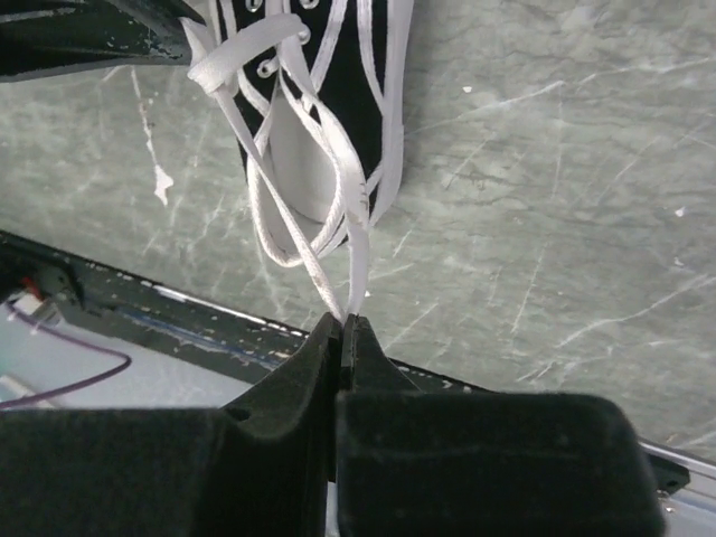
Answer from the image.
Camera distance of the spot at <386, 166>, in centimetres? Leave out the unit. 25.2
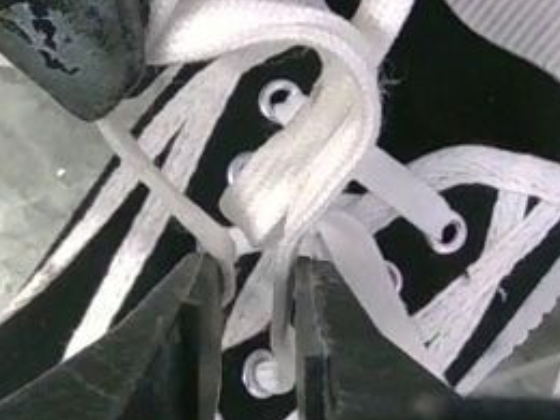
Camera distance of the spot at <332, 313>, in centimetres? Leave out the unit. 11.8
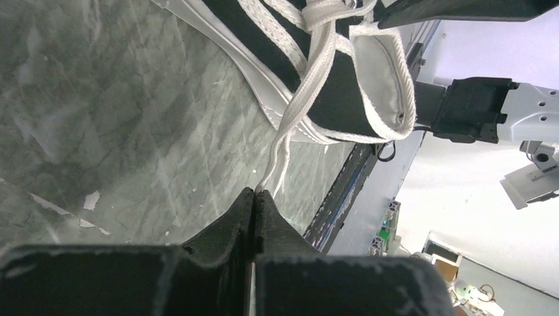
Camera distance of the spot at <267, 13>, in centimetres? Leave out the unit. 11.5
